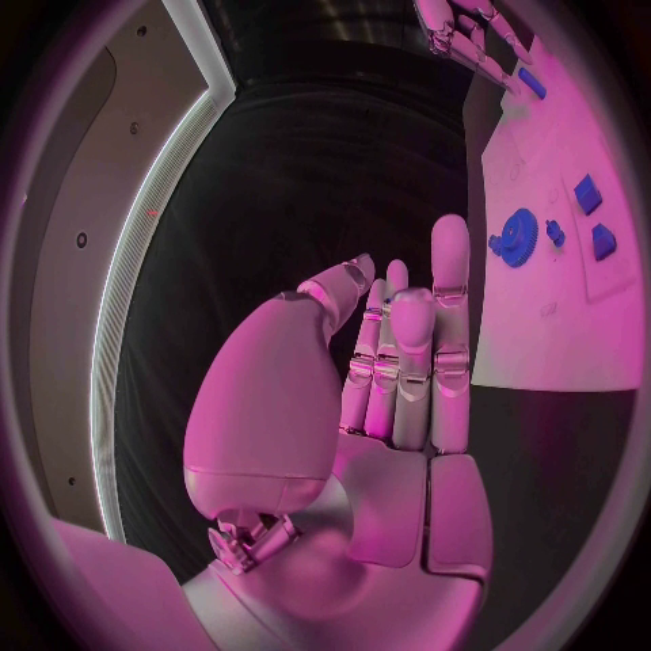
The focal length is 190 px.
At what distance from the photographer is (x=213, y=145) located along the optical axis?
799mm

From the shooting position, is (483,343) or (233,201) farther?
(233,201)

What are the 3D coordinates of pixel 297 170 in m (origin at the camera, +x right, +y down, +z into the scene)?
(-0.128, -0.530, 0.667)

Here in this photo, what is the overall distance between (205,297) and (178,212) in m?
0.570

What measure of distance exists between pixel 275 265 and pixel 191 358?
1.685ft

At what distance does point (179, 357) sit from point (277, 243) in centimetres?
63.0

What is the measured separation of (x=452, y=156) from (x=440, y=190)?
212 millimetres

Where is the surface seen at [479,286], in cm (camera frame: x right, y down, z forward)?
(23.8, -5.1, 23.1)

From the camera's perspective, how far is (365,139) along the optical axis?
0.630 meters

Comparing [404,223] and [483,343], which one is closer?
[483,343]

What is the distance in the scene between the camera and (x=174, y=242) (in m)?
0.777

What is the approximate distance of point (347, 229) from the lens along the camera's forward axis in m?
0.608

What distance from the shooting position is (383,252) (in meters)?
0.583

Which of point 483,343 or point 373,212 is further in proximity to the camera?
point 373,212

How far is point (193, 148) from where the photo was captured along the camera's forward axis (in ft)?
2.675

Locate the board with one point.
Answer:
(543, 341)

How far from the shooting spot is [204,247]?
72.6 cm

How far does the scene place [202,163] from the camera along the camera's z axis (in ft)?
2.626
